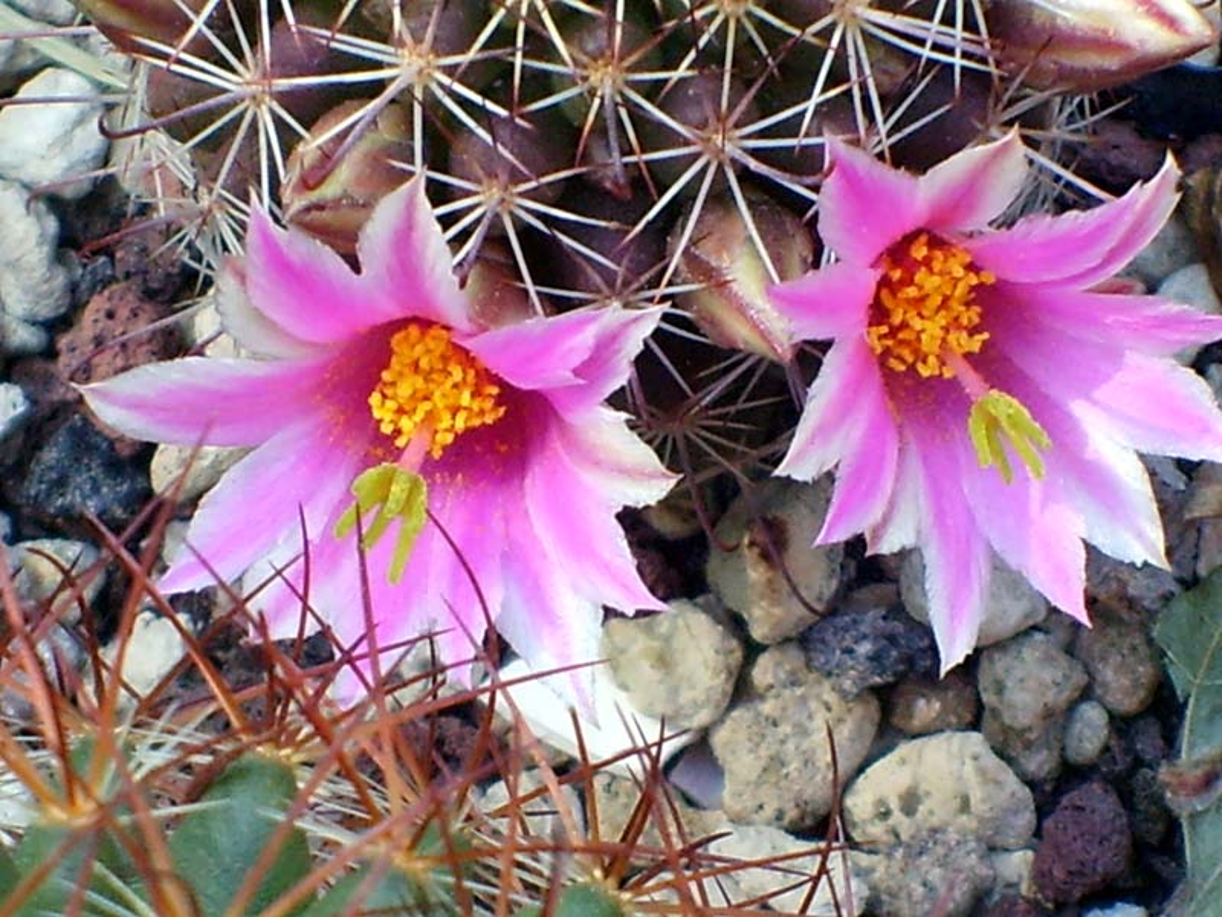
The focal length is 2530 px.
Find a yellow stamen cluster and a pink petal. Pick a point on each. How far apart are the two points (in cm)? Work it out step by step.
Yellow stamen cluster: at (926, 307), depth ~ 14.2 cm
Pink petal: at (947, 540), depth ~ 14.7 cm
Offset across the image ~ 1.3 cm
Depth offset = 14.7 - 14.2 = 0.5 cm
Total distance = sqrt(offset across the image**2 + depth offset**2) = sqrt(1.3**2 + 0.5**2) = 1.4 cm
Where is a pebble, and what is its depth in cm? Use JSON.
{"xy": [940, 795], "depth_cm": 16.4}
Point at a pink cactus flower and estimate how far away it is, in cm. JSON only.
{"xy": [405, 419], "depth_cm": 14.4}
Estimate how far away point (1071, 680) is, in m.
0.167
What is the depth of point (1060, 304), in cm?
14.3
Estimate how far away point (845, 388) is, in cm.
13.8
